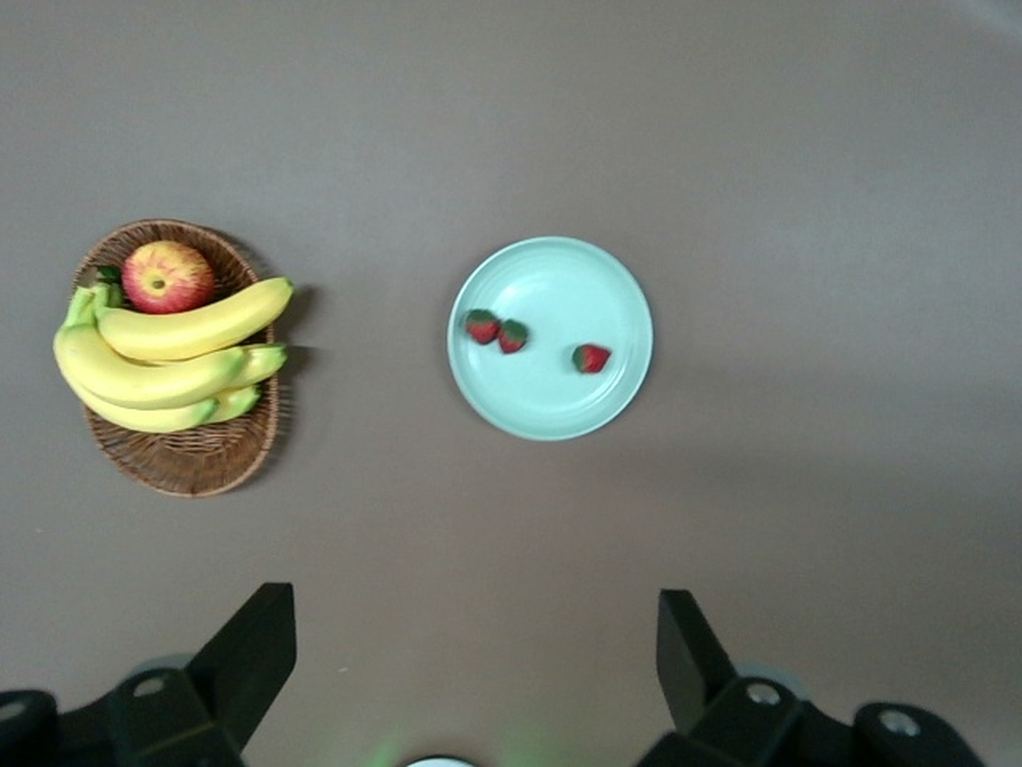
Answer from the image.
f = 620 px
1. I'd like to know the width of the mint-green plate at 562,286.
202 mm
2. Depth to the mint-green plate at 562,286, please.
621 mm
